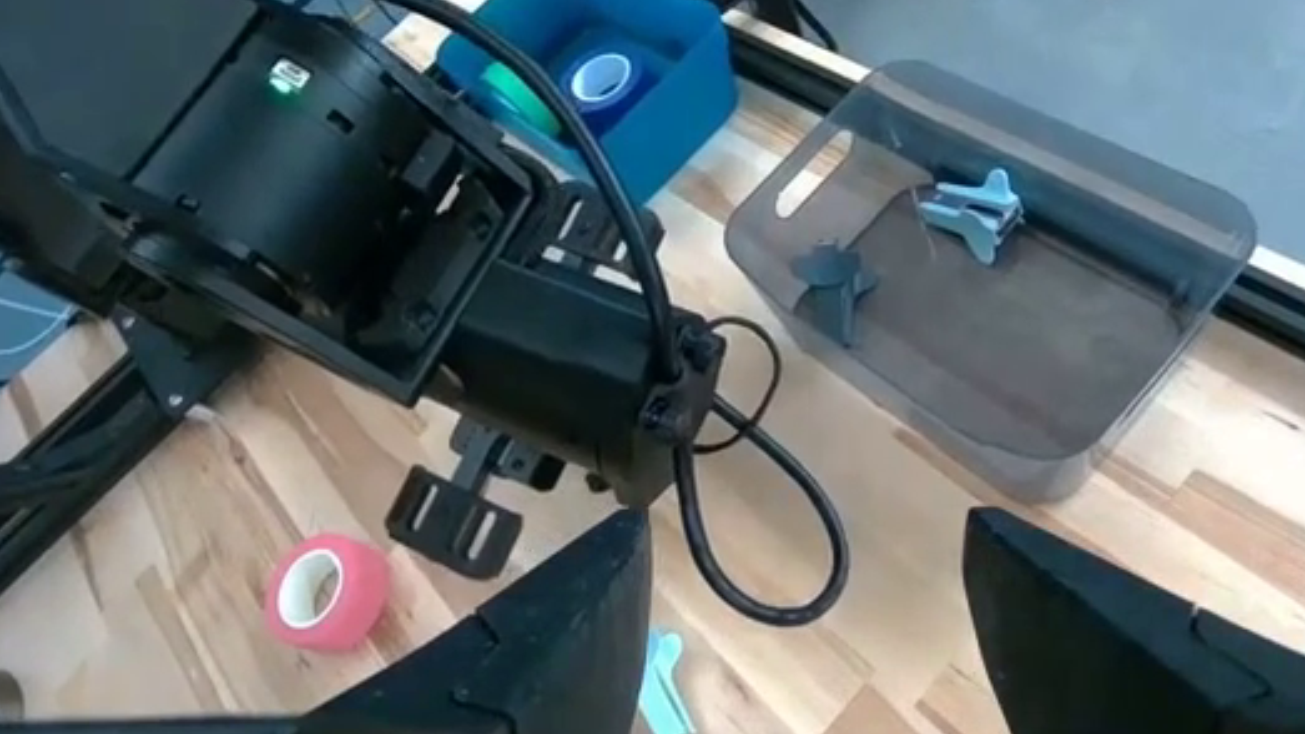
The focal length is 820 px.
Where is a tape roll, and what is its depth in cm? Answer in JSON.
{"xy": [333, 575], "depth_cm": 46.3}
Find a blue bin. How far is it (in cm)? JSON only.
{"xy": [575, 3], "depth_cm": 60.0}
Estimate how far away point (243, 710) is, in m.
0.45
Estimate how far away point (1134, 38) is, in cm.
152.3
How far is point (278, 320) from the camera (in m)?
0.21
